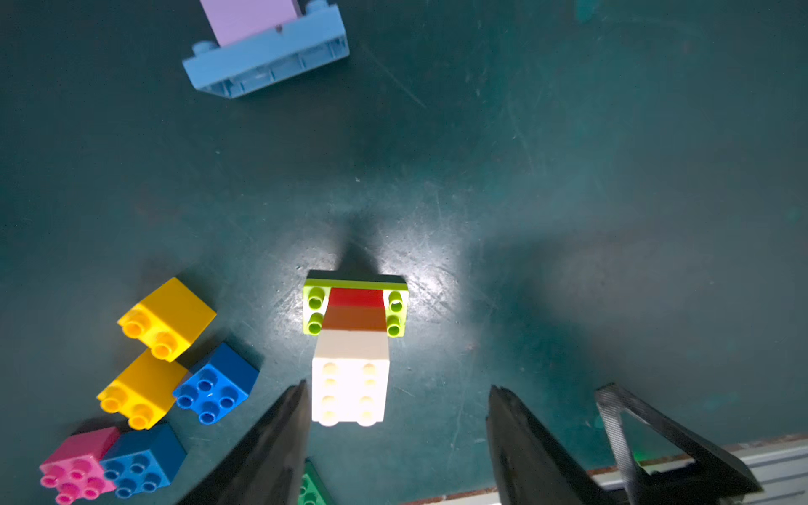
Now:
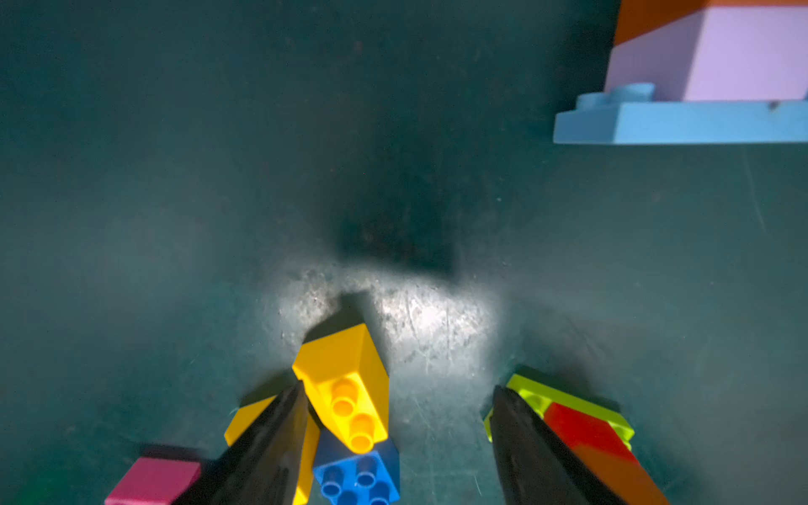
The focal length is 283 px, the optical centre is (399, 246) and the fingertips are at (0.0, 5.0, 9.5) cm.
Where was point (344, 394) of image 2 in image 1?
[135, 319]
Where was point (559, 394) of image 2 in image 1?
[339, 282]
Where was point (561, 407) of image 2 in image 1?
[341, 289]
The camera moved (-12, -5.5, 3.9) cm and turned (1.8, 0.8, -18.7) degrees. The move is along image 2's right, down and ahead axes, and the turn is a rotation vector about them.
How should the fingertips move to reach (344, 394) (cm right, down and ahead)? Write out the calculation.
Same point in image 1: (135, 319)
Lens distortion: small
Without the rotation = (135, 319) rotated by (-1.8, -0.8, 18.7) degrees = (115, 238)
Shift in x = 115 - 344 = -229 px
Pixels from centre = 115 - 399 = -284 px
Depth = (focal length · move right - pixels from centre · move ahead) / shift = (283 · (-12) - (-284) · 3.9) / (-229) = (-3396 - (-1107.6)) / (-229) = -2288.4 / (-229) = 10.0 cm
Right of the camera ≈ -2.0 cm
Down from the camera ≈ 4.9 cm
From the fingertips = (right, down, depth) - fingertips = (-2.0, 4.9, 10.0) - (0.0, 5.0, 9.5) = (-2.0, -0.1, 0.5) cm
Between the fingers? yes
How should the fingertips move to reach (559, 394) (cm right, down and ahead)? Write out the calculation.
Same point in image 1: (339, 282)
Lens distortion: small
Without the rotation = (339, 282) rotated by (-1.8, -0.8, 18.7) degrees = (325, 269)
Shift in x = 325 - 559 = -234 px
Pixels from centre = 325 - 399 = -74 px
Depth = (focal length · move right - pixels from centre · move ahead) / shift = (283 · (-12) - (-74) · 3.9) / (-234) = (-3396 - (-288.6)) / (-234) = -3107.4 / (-234) = 13.3 cm
Right of the camera ≈ 7.5 cm
Down from the camera ≈ 6.5 cm
From the fingertips = (right, down, depth) - fingertips = (7.5, 6.5, 13.3) - (0.0, 5.0, 9.5) = (7.5, 1.5, 3.8) cm
Between the fingers? no
